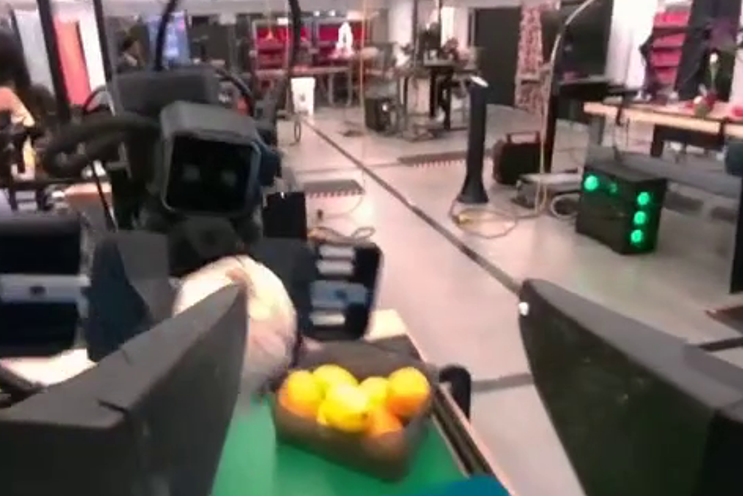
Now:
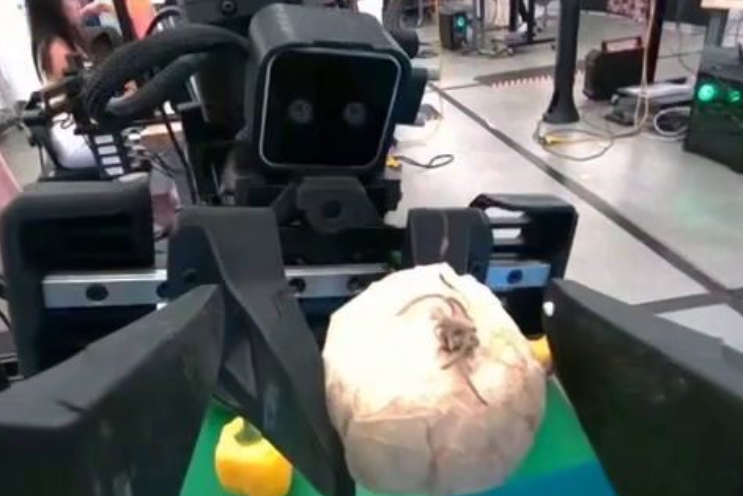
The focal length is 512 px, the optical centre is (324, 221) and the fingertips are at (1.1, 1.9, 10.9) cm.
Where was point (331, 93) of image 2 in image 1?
[212, 163]
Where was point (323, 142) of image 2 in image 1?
[206, 195]
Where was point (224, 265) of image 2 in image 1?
[128, 268]
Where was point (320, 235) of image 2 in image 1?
[202, 258]
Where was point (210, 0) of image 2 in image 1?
[136, 94]
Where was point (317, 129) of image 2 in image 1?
[202, 186]
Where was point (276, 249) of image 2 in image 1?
[164, 259]
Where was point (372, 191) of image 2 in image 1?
[240, 230]
